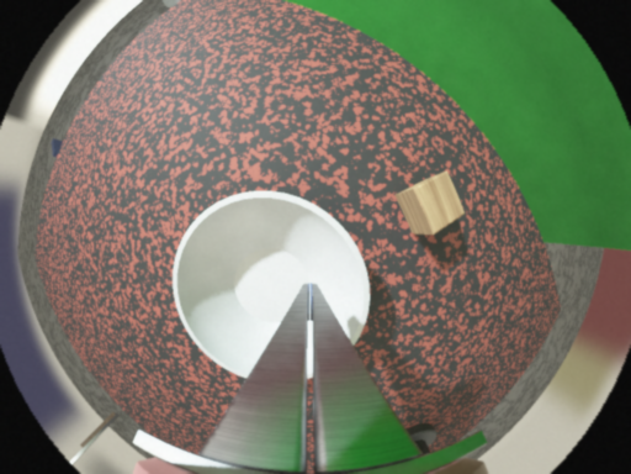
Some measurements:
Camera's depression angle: 87°
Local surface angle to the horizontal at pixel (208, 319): 44°
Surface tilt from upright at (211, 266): 50°
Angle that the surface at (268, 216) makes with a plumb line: 46°
